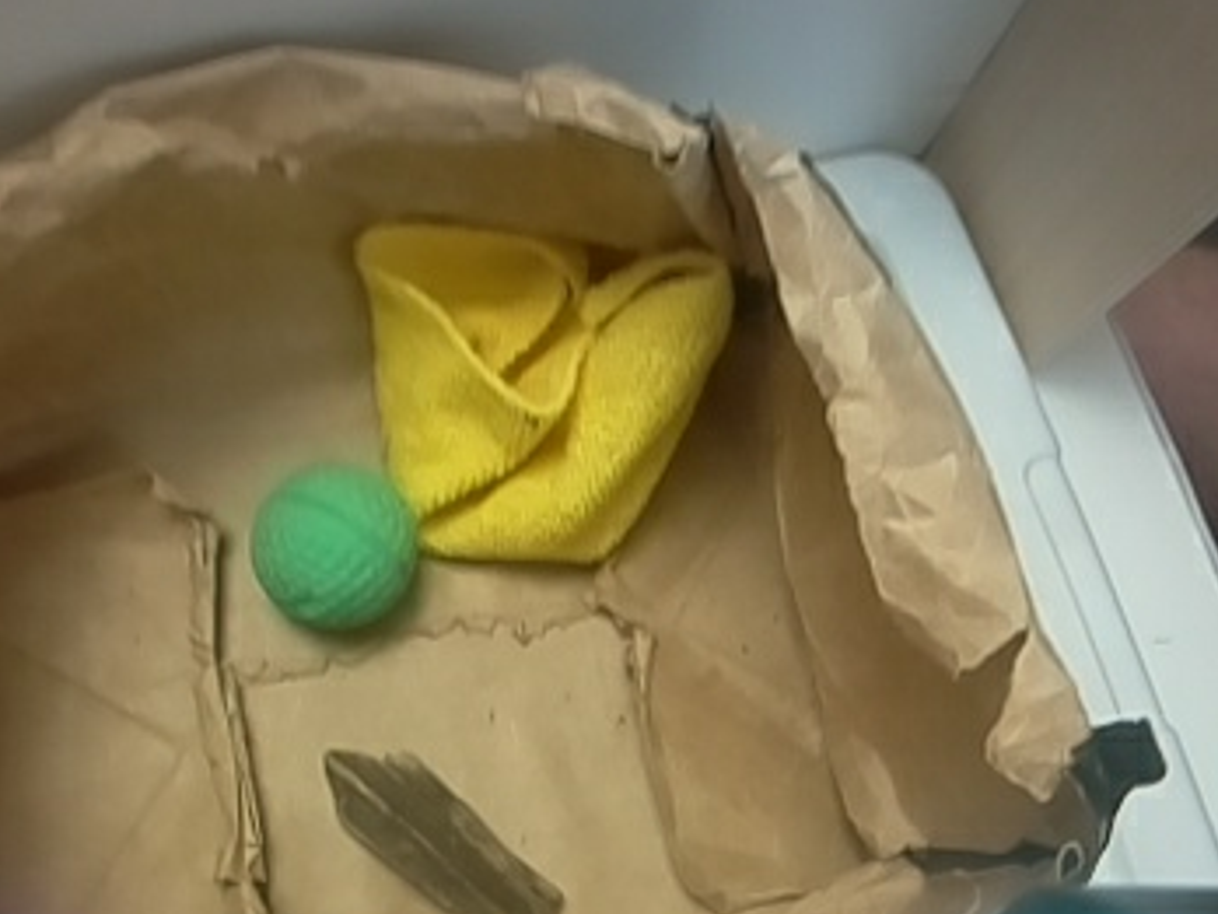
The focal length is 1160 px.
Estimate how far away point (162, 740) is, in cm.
28.8
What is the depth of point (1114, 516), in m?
0.315
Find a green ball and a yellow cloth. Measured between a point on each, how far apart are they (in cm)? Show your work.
Green ball: pixel (334, 530), depth ≈ 28.0 cm
Yellow cloth: pixel (586, 390), depth ≈ 26.8 cm
Gap in the image plane ≈ 6.8 cm
Depth gap = 28.0 − 26.8 = 1.2 cm
Distance = √(gap in the image plane² + depth gap²) = √(6.8² + 1.2²) = 6.9 cm
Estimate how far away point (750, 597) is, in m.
0.308
